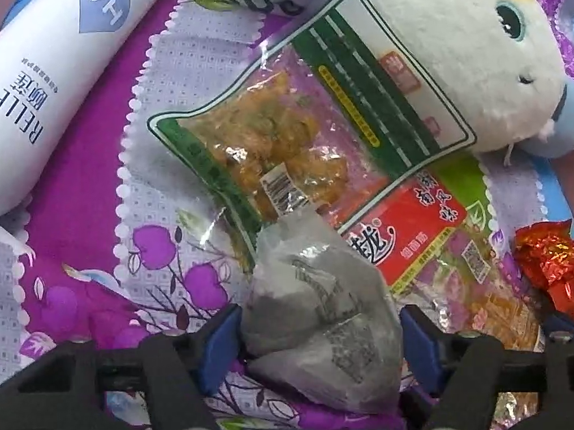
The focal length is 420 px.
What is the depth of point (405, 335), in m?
0.13
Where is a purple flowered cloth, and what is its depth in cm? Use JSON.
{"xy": [69, 268], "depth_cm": 14.0}
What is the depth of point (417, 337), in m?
0.12
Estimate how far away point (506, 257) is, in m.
0.23
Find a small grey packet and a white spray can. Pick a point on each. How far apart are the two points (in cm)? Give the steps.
Small grey packet: at (323, 318), depth ≈ 13.0 cm
White spray can: at (57, 70), depth ≈ 14.8 cm
Offset in the image plane ≈ 14.8 cm
Depth offset = 14.8 − 13.0 = 1.8 cm
Distance = √(offset in the image plane² + depth offset²) = √(14.8² + 1.8²) = 14.9 cm
